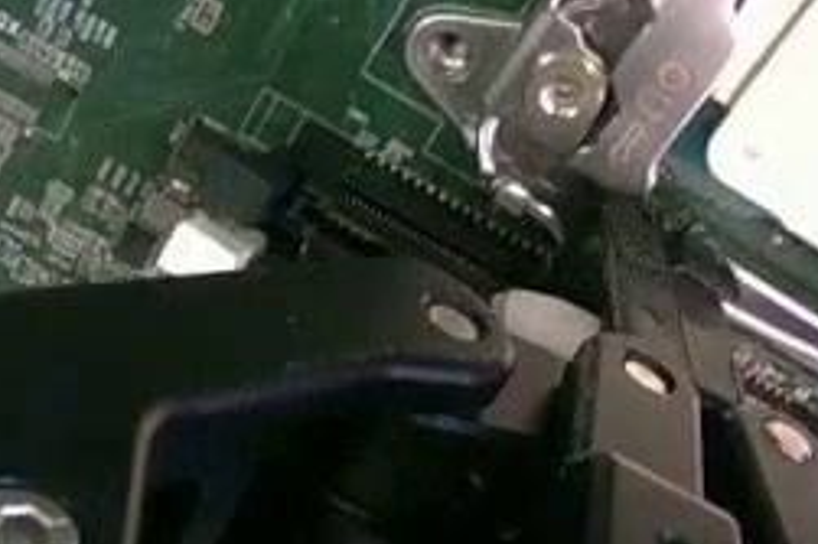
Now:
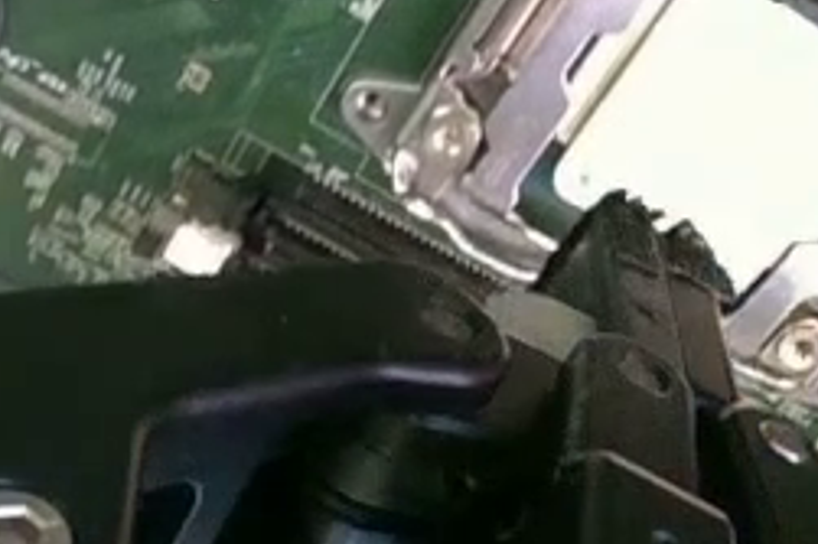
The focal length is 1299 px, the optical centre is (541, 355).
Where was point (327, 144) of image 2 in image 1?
[385, 107]
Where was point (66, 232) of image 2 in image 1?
[24, 231]
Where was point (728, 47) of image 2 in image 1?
out of view
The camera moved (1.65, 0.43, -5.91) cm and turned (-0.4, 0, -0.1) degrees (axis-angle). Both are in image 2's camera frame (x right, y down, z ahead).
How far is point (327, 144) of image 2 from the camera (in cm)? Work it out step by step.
Match in image 1: (385, 107)
Lens distortion: small
With the camera's turn undone = (385, 107) rotated by (0.4, 0, 0.1) degrees = (385, 97)
Shift in x = 385 - 327 = 58 px
Pixels from centre = 385 - 541 = -156 px
Depth = (focal length * move right - pixels from centre * move ahead) / shift = (1299 * 1.65 - (-156) * (-5.91)) / 58 = (2143.35 - 921.96) / 58 = 1221.39 / 58 = 21.1 cm
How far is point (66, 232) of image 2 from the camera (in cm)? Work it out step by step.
Match in image 1: (24, 231)
Lens distortion: small
With the camera's turn undone = (24, 231) rotated by (0.4, 0, 0.1) degrees = (24, 221)
Shift in x = 24 - 66 = -42 px
Pixels from centre = 24 - 541 = -517 px
Depth = (focal length * move right - pixels from centre * move ahead) / shift = (1299 * 1.65 - (-517) * (-5.91)) / (-42) = (2143.35 - 3055.47) / (-42) = -912.12 / (-42) = 21.7 cm
